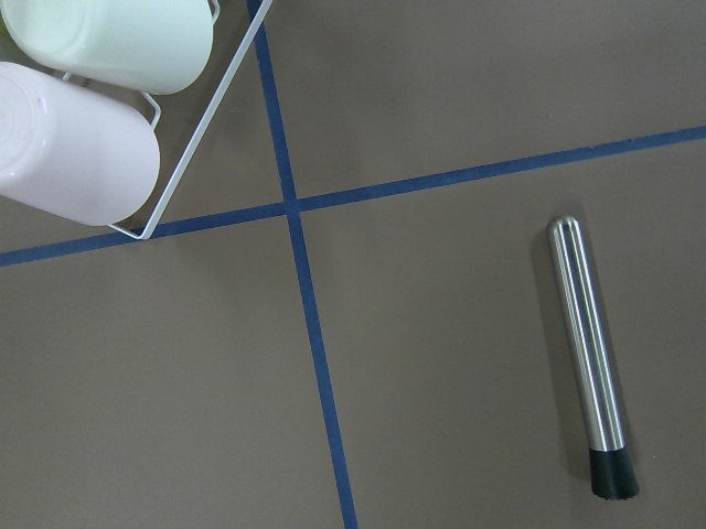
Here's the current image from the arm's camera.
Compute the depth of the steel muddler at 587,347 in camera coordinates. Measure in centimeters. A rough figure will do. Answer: Depth: 38 cm.
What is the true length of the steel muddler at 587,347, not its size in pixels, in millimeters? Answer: Best guess, 209 mm.
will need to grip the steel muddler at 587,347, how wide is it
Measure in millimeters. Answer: I'd say 29 mm.
